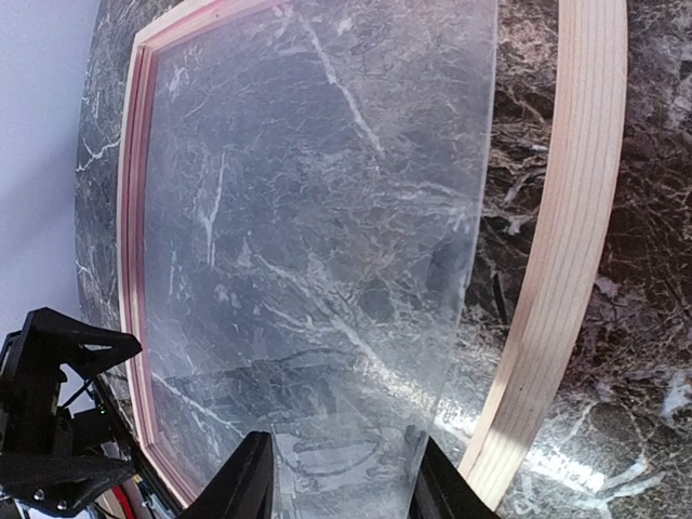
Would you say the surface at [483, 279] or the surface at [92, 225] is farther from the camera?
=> the surface at [92, 225]
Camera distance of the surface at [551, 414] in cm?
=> 10 centimeters
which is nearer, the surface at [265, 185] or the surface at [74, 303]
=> the surface at [265, 185]
